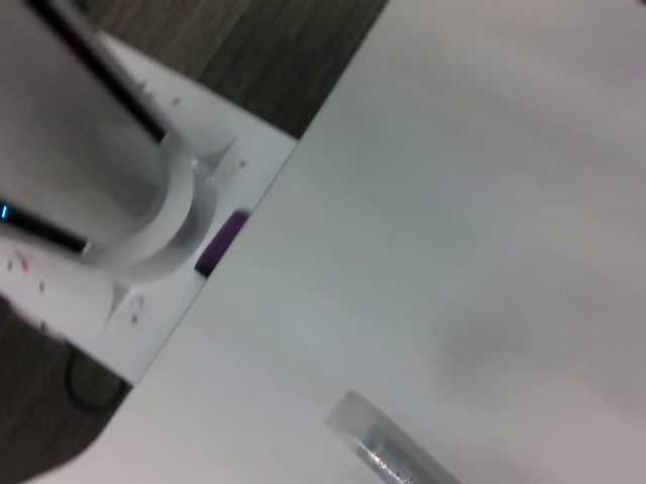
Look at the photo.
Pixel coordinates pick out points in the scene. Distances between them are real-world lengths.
- Please determine how far apart the point at [353, 377] and the point at [498, 351] are.
- 0.066 m.
- How far into the scene is the point at [353, 377], counting from the camera?
- 0.277 m.
- how far the point at [580, 331] from the point at [196, 64]
- 1.024 m.
- which is nearer, the point at [196, 64] or the point at [537, 57]
- The point at [537, 57].
- Need depth of the point at [586, 404] from the camera.
- 0.266 m.
- Please compute the straight-line distance between the point at [537, 57] and the point at [566, 317].
- 0.129 m.
- Find the depth of the point at [566, 317].
- 0.275 m.
